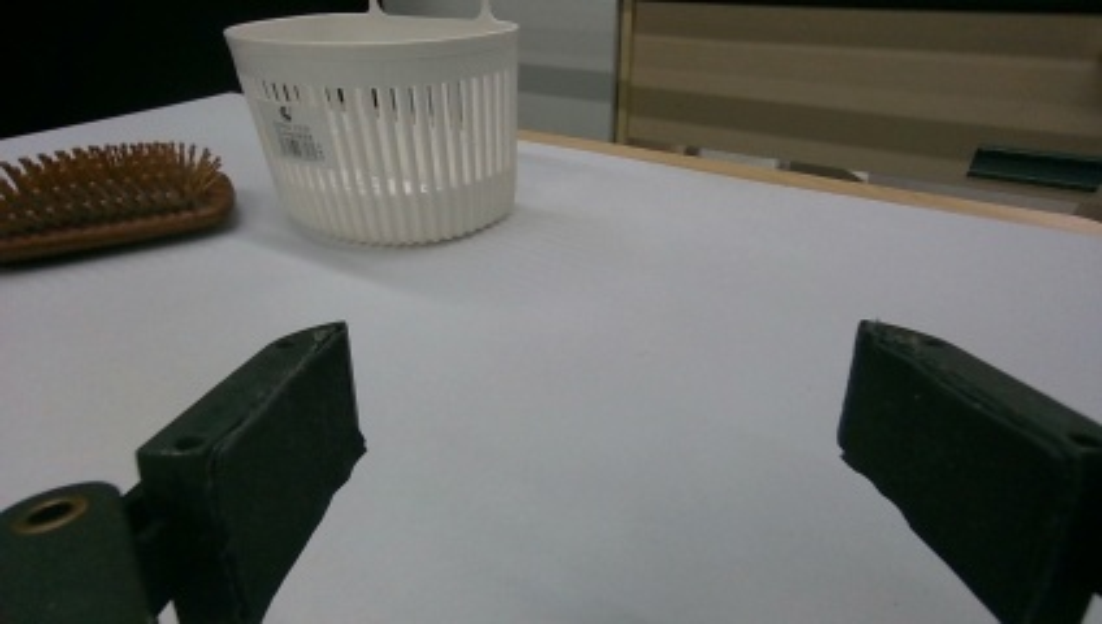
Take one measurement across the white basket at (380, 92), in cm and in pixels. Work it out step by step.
True span ≈ 13.2 cm
Edge pixels: (256, 122), (513, 122)
Span in pixels = 513 - 256 = 257 px
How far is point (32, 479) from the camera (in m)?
0.171
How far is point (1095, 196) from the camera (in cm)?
109.0
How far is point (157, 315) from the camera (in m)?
0.248
